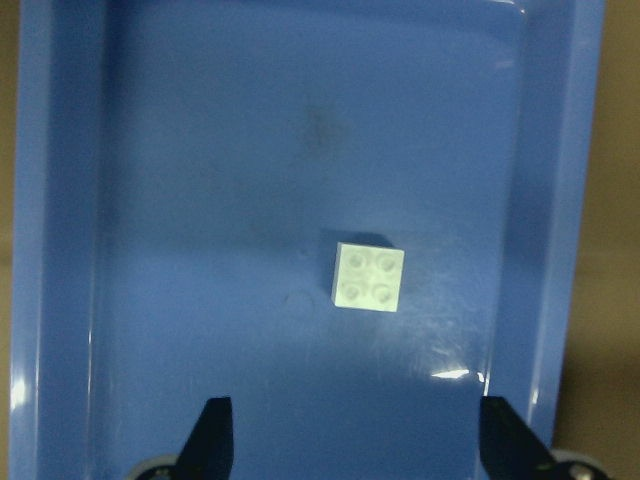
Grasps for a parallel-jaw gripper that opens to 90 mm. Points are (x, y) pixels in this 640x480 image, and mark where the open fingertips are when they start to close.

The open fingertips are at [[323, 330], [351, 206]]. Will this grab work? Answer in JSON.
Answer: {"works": true}

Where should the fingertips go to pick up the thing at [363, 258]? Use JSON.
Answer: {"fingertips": [[313, 267], [414, 279]]}

